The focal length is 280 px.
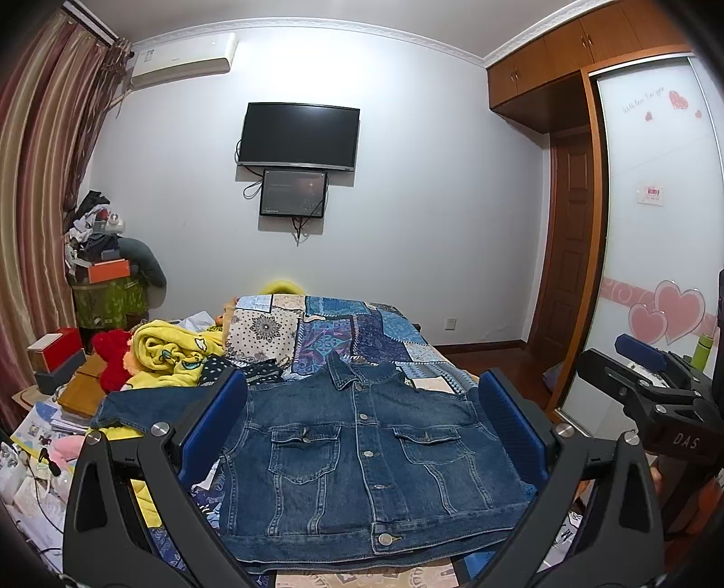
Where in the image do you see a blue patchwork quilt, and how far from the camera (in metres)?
[362, 330], 0.893 metres

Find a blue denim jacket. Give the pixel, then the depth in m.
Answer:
(362, 456), 0.367 m

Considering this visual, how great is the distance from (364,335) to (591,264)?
1.106 metres

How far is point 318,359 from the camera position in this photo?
2.520 ft

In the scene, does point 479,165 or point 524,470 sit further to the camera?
point 479,165

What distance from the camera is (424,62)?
1.476 meters

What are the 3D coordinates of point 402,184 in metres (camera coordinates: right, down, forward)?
(0.273, -0.706, 1.695)

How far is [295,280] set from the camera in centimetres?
173.0

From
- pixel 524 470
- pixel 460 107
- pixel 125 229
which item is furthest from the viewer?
pixel 460 107

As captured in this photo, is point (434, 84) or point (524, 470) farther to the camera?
point (434, 84)

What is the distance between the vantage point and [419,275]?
6.156 ft

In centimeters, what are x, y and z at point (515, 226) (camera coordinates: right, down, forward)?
(125.2, -53.5, 194.3)

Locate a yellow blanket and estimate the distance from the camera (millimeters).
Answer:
(171, 352), 555 millimeters

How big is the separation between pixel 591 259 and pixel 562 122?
1.345 m

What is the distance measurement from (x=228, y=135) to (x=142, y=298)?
1204 millimetres

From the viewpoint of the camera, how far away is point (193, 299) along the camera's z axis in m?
1.619

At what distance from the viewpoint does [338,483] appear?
0.991ft

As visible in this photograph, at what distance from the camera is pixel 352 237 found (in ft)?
5.663

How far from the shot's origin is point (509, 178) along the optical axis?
1832mm

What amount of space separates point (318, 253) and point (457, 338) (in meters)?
1.249
